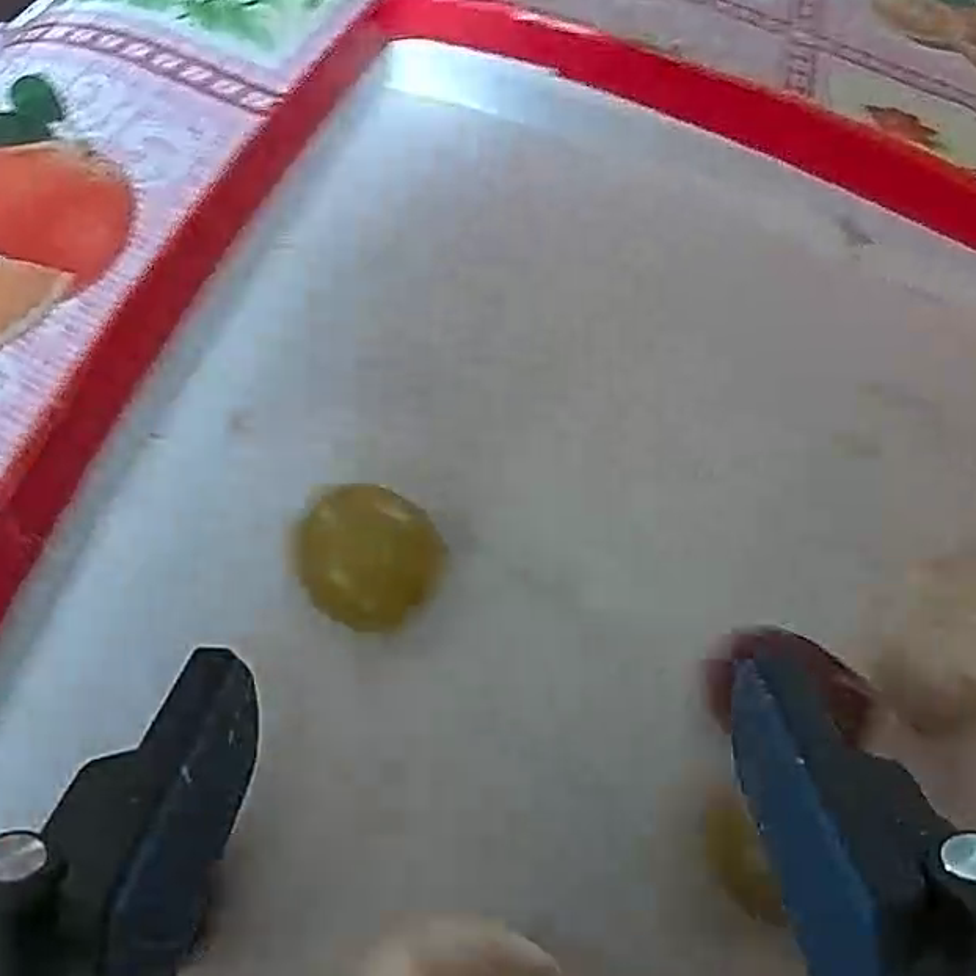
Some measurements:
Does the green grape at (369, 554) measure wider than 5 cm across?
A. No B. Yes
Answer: A
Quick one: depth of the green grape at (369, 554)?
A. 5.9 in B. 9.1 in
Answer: A
